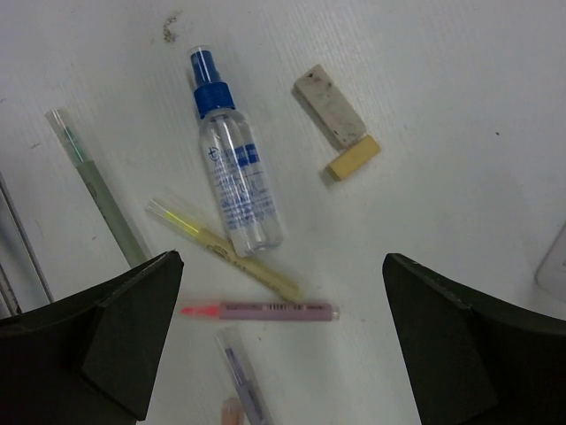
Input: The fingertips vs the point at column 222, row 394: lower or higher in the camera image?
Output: higher
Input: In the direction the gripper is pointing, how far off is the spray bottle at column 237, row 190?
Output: 0.072 m
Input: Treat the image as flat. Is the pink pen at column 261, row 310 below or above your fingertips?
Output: below
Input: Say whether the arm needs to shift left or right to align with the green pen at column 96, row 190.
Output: left
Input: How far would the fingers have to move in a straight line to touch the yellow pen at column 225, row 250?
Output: 0.093 m
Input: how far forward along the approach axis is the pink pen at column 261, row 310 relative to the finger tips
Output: 0.022 m
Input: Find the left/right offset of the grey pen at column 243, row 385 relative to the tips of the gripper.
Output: 0.025 m to the left
